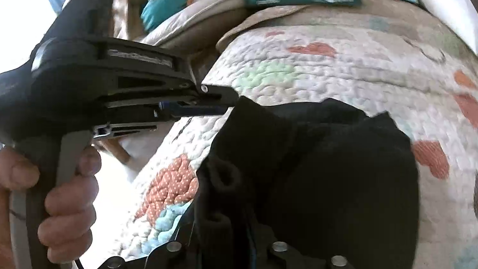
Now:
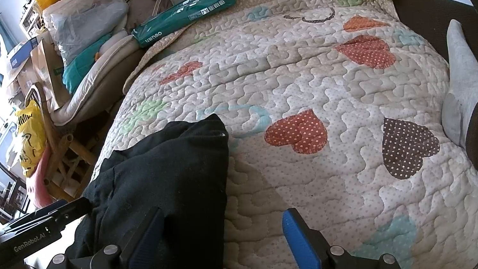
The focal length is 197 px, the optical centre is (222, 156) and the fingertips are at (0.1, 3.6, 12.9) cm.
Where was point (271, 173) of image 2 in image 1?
[420, 185]
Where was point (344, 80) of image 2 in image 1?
[456, 127]
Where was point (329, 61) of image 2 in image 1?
[448, 105]
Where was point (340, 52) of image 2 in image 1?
[455, 101]
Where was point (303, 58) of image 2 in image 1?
[431, 92]
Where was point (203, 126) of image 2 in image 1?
[384, 120]
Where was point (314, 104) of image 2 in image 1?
[441, 138]
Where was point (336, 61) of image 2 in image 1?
[452, 107]
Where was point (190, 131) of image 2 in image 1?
[374, 120]
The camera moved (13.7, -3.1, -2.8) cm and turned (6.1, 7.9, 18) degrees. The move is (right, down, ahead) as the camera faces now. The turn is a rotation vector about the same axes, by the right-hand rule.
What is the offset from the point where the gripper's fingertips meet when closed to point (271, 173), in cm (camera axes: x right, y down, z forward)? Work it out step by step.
Match in image 1: (420, 185)
Lens distortion: too large to triangulate
Depth: about 17.5 cm
Right of the camera = (x - centre x) * depth / focal length = (271 - 222) * 17.5 / 197 = 4.4 cm
Down from the camera = (y - centre y) * depth / focal length = (173 - 156) * 17.5 / 197 = 1.5 cm
From the fingertips = (right, down, depth) - fingertips = (4.4, 1.5, 17.5) - (0.1, 3.6, 12.9) = (4.3, -2.1, 4.6) cm
Between the fingers? no
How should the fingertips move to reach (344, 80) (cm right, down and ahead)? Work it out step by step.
Match in image 1: (456, 127)
Lens distortion: too large to triangulate
Depth: about 19.2 cm
Right of the camera: about 14.8 cm
Down from the camera: about -9.2 cm
From the fingertips = (right, down, depth) - fingertips = (14.8, -9.2, 19.2) - (0.1, 3.6, 12.9) = (14.7, -12.8, 6.3) cm
Between the fingers? no
